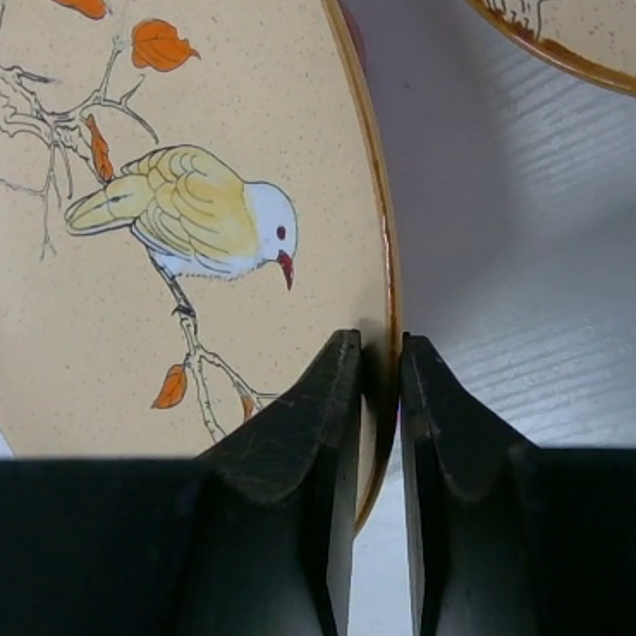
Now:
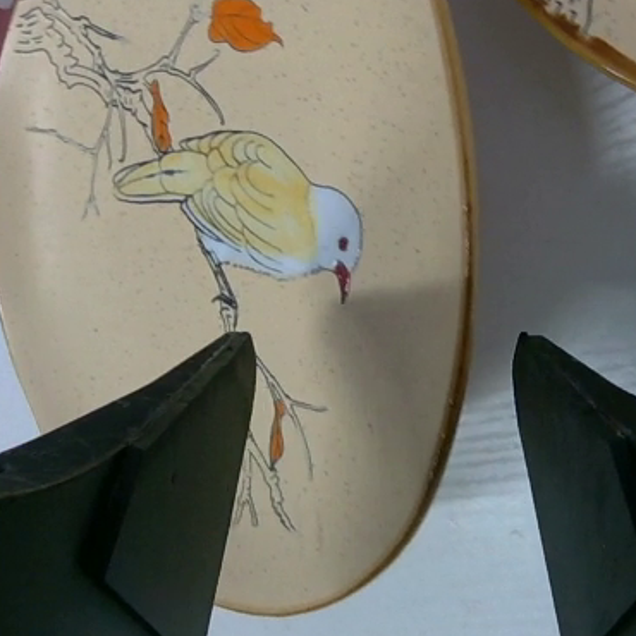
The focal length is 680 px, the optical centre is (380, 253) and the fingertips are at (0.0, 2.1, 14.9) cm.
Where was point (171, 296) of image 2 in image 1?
[132, 318]
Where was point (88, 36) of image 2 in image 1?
[22, 84]
